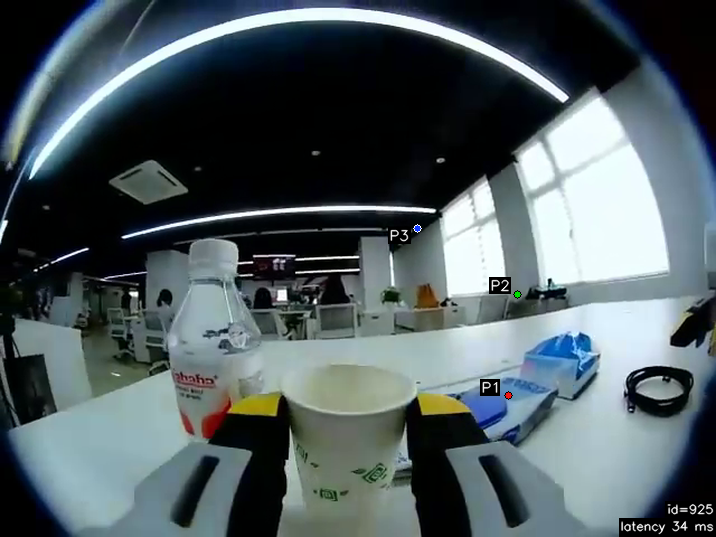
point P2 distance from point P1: 2.99 m.
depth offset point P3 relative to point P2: 2.92 m.
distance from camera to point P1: 0.21 m.
